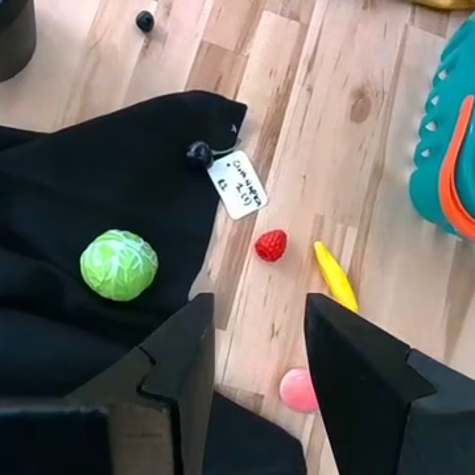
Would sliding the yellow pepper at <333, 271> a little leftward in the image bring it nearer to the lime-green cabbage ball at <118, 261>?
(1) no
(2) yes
2
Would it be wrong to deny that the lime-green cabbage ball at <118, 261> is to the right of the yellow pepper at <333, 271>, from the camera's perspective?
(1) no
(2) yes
1
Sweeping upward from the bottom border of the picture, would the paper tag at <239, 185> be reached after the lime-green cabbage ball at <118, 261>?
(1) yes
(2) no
1
